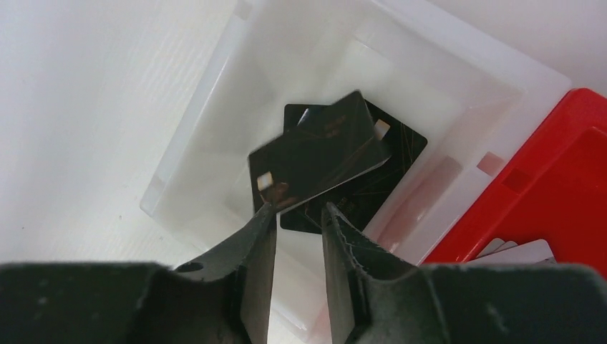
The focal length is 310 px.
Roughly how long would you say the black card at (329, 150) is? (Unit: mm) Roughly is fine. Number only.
76
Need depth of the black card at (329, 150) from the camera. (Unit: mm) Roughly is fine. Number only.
169
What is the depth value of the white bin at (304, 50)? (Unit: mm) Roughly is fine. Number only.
190
